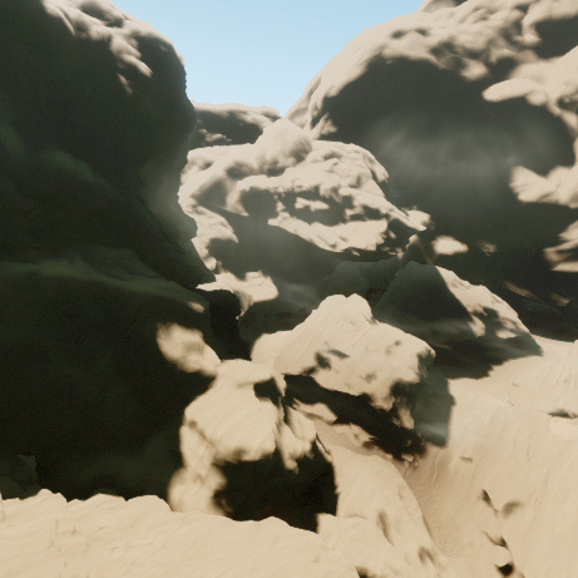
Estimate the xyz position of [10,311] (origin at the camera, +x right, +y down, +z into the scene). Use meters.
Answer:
(-16.37, 1.39, 22.99)

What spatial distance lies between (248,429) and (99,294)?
1419 cm

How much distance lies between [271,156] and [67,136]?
138 feet

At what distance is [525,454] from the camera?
32268 millimetres

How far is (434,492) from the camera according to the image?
3391cm

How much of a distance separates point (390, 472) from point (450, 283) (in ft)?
131

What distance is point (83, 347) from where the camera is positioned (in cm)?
2486

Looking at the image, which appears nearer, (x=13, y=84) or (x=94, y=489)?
(x=94, y=489)

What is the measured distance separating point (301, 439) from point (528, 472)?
18536mm

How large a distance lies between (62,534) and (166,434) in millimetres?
9929

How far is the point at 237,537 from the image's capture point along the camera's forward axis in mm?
16350

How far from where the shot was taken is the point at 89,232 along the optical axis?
33.4m

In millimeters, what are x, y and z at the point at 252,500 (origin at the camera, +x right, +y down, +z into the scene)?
(-2309, 13408, 24037)

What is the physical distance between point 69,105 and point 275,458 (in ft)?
112

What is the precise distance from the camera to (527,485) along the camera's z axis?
29.5m

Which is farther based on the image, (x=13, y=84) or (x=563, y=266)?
(x=563, y=266)

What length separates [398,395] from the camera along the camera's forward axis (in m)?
39.9

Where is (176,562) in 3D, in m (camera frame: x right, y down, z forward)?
(-4.40, 10.66, 14.51)

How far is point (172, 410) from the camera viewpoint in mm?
25454

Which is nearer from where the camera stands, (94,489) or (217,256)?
(94,489)

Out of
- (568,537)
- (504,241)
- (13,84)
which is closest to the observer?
(568,537)

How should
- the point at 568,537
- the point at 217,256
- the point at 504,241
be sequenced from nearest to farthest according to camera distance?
the point at 568,537 < the point at 217,256 < the point at 504,241

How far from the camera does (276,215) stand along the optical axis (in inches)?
2606
